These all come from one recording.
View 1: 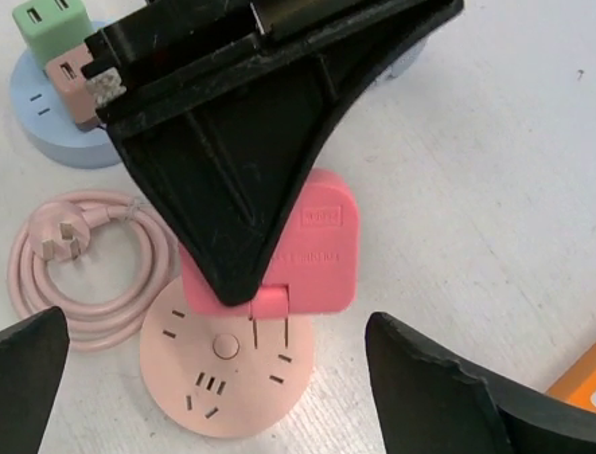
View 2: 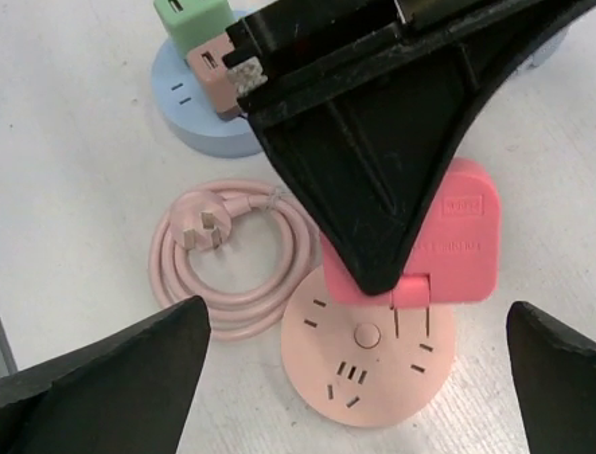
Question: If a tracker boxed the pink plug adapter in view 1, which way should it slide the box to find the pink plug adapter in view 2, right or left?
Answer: Right

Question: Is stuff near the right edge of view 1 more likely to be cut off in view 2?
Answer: Yes

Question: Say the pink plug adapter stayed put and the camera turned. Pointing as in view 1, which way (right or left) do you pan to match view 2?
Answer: Left

